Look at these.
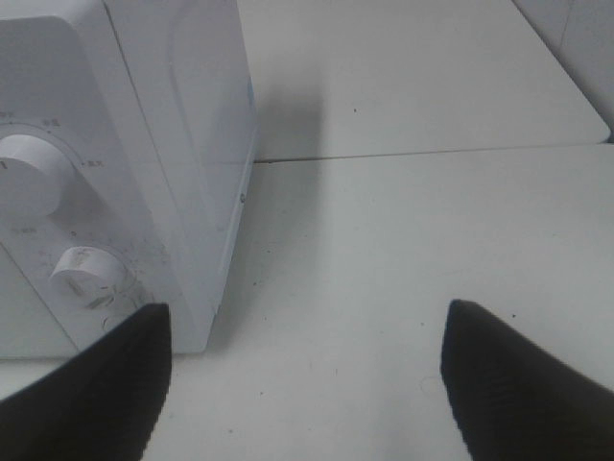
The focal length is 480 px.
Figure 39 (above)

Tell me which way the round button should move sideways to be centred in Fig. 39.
right
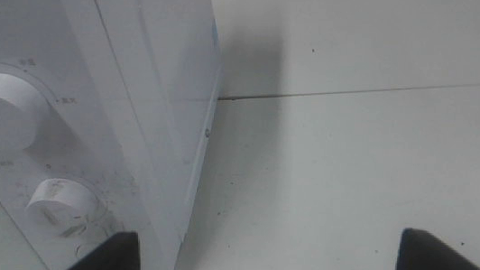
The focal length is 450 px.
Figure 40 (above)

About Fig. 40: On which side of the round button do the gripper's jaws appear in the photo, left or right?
right
